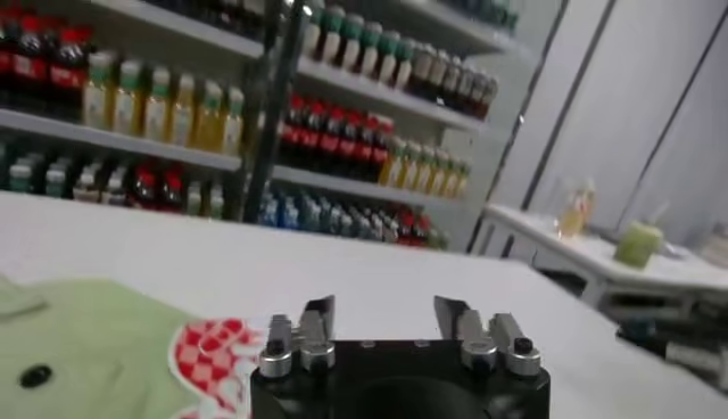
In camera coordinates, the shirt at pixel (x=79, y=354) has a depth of 26.4 cm.
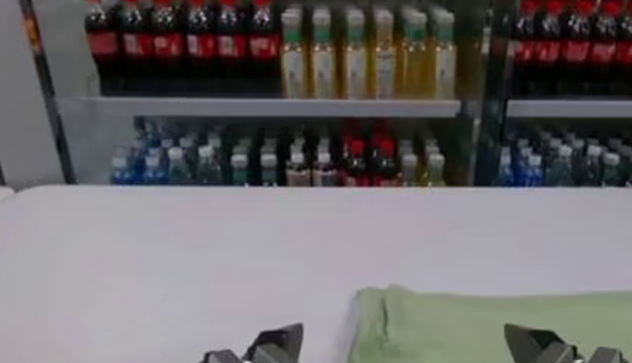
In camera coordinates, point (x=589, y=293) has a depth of 34.6 cm.
